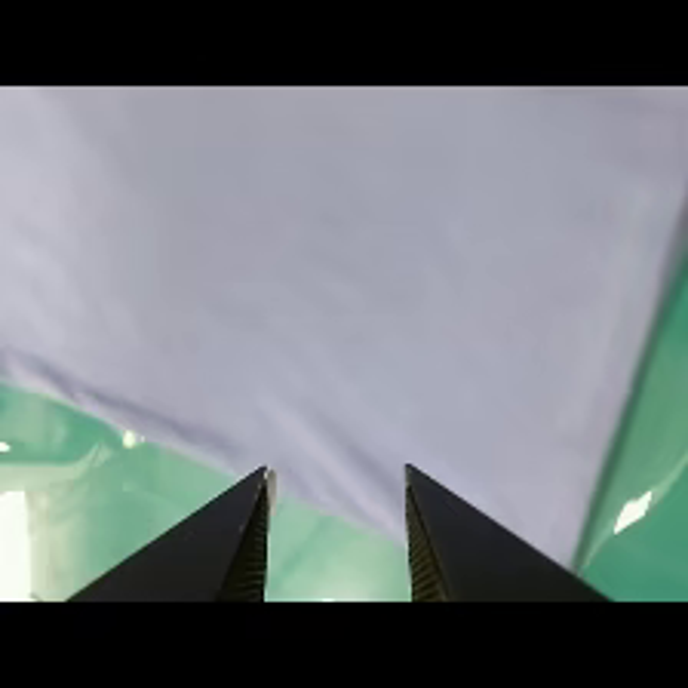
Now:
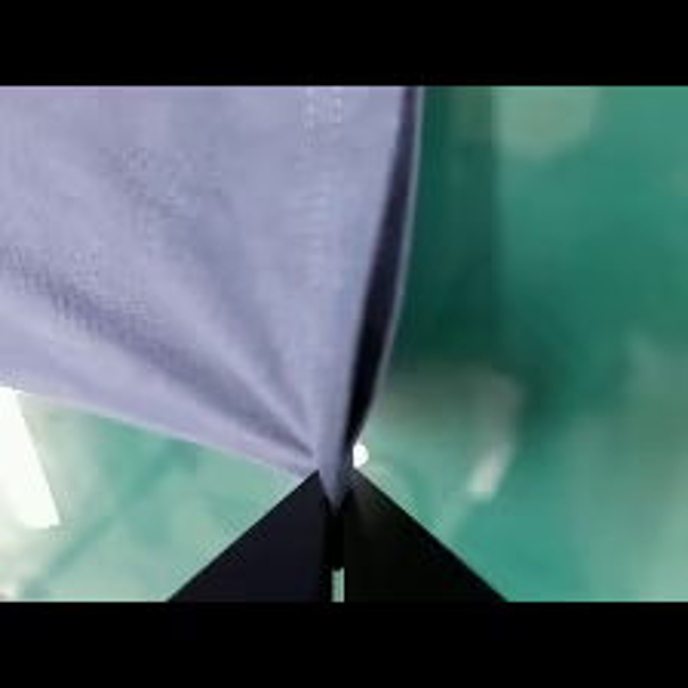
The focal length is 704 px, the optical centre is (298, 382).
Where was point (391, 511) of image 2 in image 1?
on the gripper
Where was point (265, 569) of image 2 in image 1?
on the gripper
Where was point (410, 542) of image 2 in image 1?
on the gripper
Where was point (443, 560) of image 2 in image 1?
on the gripper
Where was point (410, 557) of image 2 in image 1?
on the gripper
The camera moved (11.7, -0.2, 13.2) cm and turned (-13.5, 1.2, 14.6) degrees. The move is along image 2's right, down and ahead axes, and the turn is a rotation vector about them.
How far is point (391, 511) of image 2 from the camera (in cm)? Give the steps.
Same point in image 1: it moves with the camera, so can't triangulate
Depth by eye ~ 14.0 cm
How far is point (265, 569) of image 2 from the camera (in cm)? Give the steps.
Same point in image 1: it moves with the camera, so can't triangulate
Depth by eye ~ 11.3 cm
